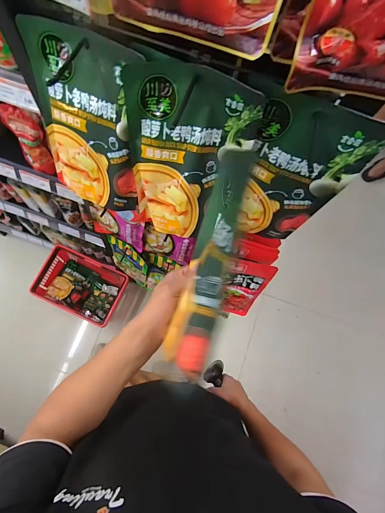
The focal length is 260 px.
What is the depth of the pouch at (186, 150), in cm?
41.6
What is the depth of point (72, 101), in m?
0.425
